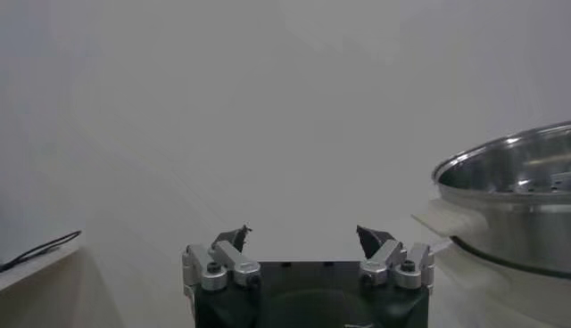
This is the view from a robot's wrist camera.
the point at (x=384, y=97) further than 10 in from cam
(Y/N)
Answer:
Y
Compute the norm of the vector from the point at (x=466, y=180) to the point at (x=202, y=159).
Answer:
Just about 457 mm.
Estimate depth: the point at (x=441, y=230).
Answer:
About 302 mm from the camera.
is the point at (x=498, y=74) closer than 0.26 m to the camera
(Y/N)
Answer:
N
